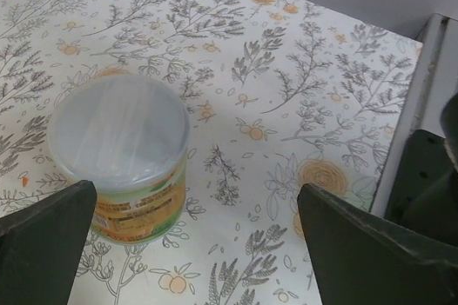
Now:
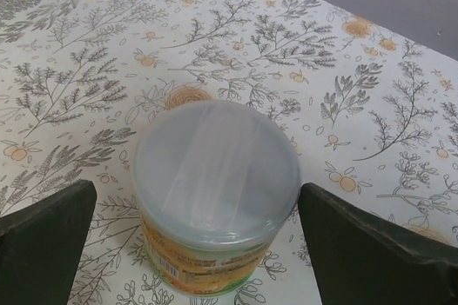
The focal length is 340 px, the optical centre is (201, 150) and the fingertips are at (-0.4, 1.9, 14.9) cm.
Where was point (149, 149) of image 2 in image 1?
[61, 122]
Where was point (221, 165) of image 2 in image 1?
[121, 124]
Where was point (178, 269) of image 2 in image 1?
[105, 219]
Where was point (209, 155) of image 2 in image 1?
[111, 118]
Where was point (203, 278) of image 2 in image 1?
[127, 223]
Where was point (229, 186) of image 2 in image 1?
[129, 140]
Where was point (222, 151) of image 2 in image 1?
[122, 113]
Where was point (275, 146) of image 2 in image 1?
[167, 103]
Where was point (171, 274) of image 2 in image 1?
[103, 226]
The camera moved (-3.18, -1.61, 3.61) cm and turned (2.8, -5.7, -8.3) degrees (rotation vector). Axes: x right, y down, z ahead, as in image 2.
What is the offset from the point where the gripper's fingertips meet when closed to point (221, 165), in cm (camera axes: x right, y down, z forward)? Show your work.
Same point in image 1: (121, 124)
Lens distortion: small
Without the rotation = (121, 124) rotated by (-2.8, 5.7, 8.3) degrees = (159, 132)
Parallax in x = 159 - 221 = -62 px
Pixels from centre = 159 - 201 = -42 px
Depth = (focal length · move right - pixels from centre · move ahead) / parallax = (340 · (-3.18) - (-42) · 3.61) / (-62) = (-1081.2 - (-151.62)) / (-62) = -929.58 / (-62) = 15.0 cm
Right of the camera = (x - centre x) · depth / focal length = (221 - 201) · 15.0 / 340 = 0.9 cm
Down from the camera = (y - centre y) · depth / focal length = (165 - 150) · 15.0 / 340 = 0.7 cm
From the fingertips = (right, down, depth) - fingertips = (0.9, 0.7, 15.0) - (-0.4, 1.9, 14.9) = (1.3, -1.2, 0.1) cm
Between the fingers? maybe
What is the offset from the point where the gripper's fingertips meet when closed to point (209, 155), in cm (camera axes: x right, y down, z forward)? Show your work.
Same point in image 1: (111, 118)
Lens distortion: small
Without the rotation = (111, 118) rotated by (-2.8, 5.7, 8.3) degrees = (151, 125)
Parallax in x = 151 - 209 = -58 px
Pixels from centre = 151 - 201 = -50 px
Depth = (focal length · move right - pixels from centre · move ahead) / parallax = (340 · (-3.18) - (-50) · 3.61) / (-58) = (-1081.2 - (-180.5)) / (-58) = -900.7 / (-58) = 15.5 cm
Right of the camera = (x - centre x) · depth / focal length = (209 - 201) · 15.5 / 340 = 0.4 cm
Down from the camera = (y - centre y) · depth / focal length = (155 - 150) · 15.5 / 340 = 0.2 cm
From the fingertips = (right, down, depth) - fingertips = (0.4, 0.2, 15.5) - (-0.4, 1.9, 14.9) = (0.8, -1.7, 0.6) cm
Between the fingers? no
